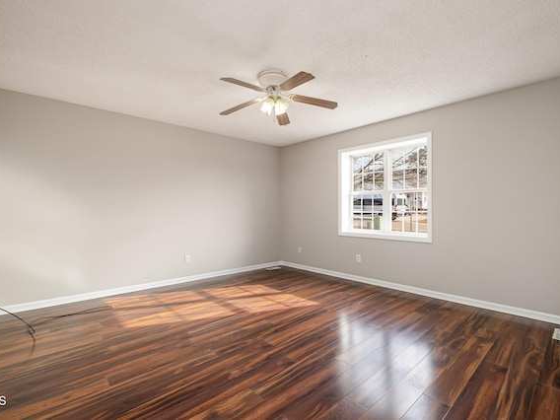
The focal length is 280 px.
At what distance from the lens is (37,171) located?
3.58 meters

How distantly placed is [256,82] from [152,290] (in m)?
3.30

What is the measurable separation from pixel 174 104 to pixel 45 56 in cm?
132

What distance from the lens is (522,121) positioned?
307 cm

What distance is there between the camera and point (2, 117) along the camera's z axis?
337cm

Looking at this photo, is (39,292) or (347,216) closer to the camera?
(39,292)

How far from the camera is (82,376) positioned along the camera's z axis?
2120 millimetres

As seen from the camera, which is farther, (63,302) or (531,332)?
(63,302)

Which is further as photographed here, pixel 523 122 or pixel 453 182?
pixel 453 182

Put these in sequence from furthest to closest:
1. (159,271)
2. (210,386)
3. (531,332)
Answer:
(159,271) → (531,332) → (210,386)

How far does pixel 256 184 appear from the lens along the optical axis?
576 centimetres

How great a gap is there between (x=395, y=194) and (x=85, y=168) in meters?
4.48

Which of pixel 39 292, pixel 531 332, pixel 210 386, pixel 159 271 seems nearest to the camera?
pixel 210 386

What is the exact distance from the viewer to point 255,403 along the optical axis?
1.78 meters

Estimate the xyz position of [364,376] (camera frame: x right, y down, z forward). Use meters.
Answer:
(0.61, 1.20, 2.03)

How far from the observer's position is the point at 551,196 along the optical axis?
2.89 m

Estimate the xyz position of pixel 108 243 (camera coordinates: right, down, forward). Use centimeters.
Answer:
(-240, 47, 408)

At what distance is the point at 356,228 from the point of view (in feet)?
16.5

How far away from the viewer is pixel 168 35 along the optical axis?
2264mm

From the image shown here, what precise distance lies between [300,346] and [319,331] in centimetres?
36

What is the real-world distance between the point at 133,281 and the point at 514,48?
17.0ft

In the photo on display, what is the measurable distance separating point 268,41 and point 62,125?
3048 millimetres

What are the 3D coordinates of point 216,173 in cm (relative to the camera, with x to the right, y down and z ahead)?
(-115, -67, 519)
